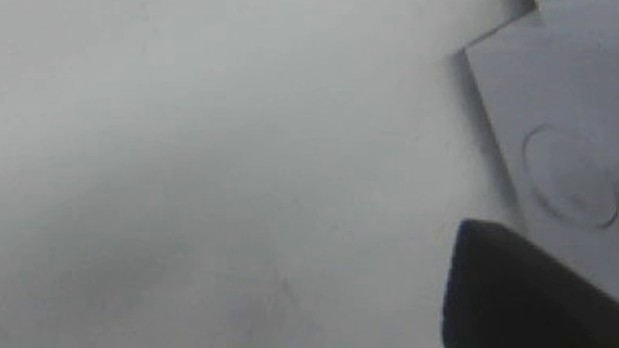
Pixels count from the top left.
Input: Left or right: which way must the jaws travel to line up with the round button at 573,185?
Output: right
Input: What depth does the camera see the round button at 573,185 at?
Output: 0.249 metres
